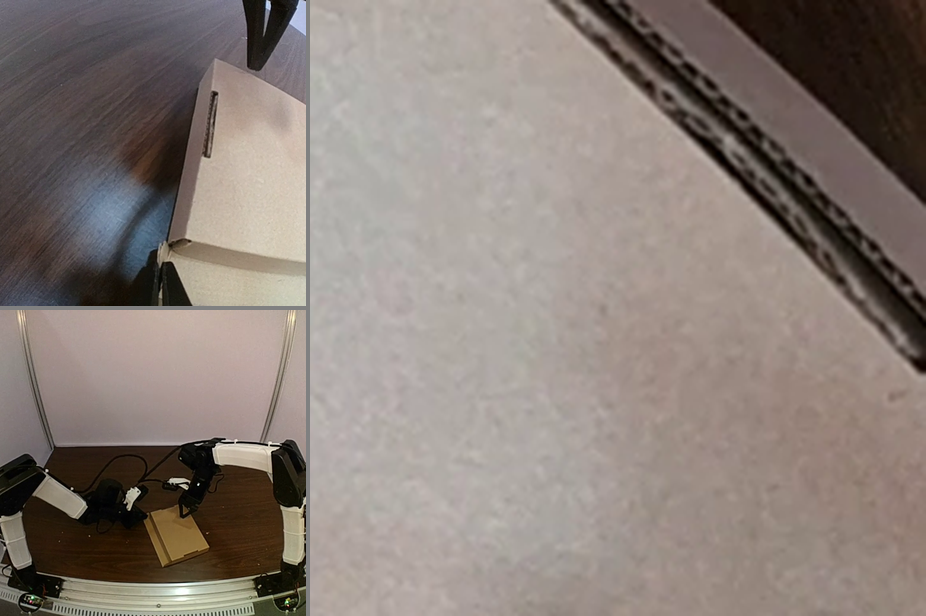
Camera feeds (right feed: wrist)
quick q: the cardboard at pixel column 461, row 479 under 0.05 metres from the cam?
No.

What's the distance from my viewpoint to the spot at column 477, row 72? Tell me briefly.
Close to 0.086 metres.

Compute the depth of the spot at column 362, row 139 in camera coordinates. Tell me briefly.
0.090 metres from the camera.

